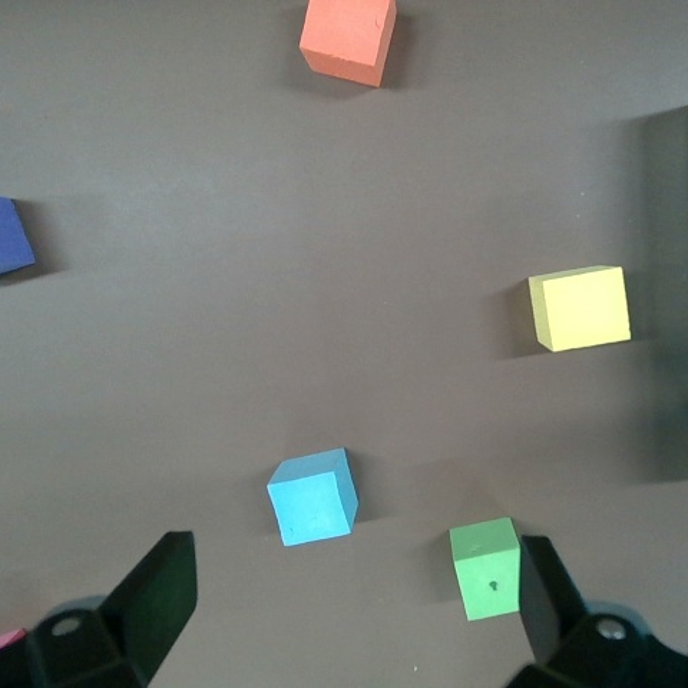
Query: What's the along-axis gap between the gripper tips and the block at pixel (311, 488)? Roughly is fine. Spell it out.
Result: Thirty centimetres
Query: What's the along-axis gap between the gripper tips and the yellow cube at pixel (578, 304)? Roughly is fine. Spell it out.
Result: Twenty-nine centimetres
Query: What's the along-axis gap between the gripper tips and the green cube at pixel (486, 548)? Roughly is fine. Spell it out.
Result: Thirty-two centimetres
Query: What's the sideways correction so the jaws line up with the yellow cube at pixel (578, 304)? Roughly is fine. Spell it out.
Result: Right by sixteen centimetres
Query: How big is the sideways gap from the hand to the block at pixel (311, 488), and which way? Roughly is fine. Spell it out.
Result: Left by six centimetres
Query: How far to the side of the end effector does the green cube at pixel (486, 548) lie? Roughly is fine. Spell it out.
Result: Right by nine centimetres
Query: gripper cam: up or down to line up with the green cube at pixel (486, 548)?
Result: Down
